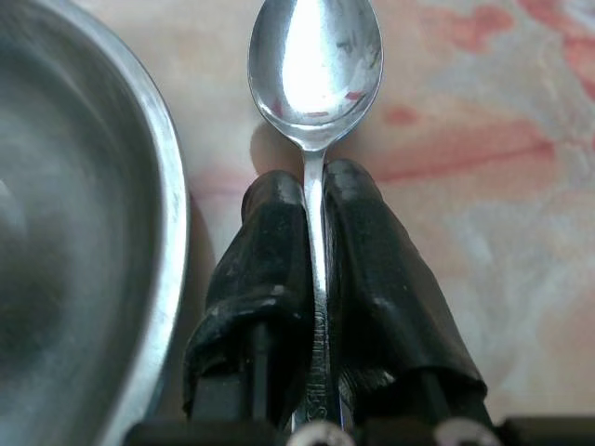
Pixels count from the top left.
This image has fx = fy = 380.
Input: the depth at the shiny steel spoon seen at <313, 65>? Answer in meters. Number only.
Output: 0.113
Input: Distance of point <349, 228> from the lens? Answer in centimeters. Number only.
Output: 6.8
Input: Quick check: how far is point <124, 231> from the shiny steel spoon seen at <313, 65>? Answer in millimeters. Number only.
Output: 72
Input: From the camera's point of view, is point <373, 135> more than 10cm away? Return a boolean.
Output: true
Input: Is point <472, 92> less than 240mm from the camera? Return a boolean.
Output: true
